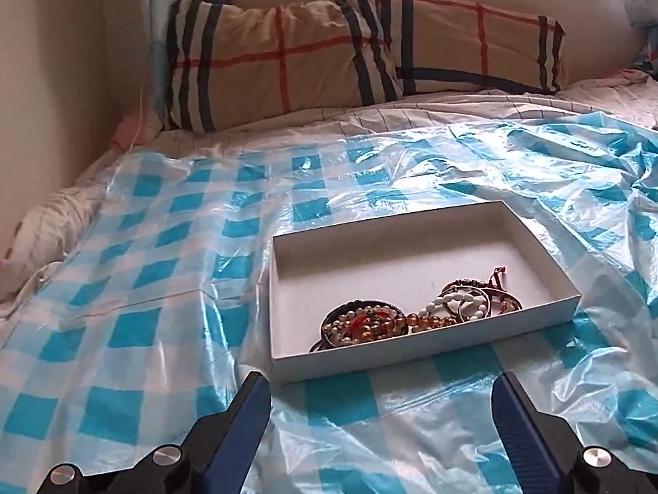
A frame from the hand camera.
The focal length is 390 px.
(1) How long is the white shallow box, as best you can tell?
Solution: Estimated 31 centimeters.
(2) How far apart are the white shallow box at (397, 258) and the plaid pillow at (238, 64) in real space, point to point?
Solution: That's roughly 76 centimeters.
